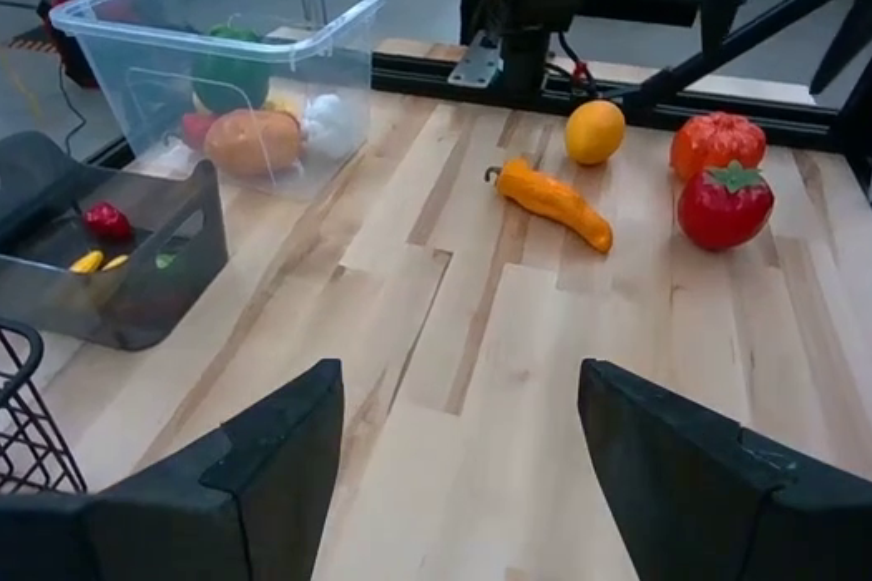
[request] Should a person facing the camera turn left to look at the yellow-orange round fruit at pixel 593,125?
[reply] yes
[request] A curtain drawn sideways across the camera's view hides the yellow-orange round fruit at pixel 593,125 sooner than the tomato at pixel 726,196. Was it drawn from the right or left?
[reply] left
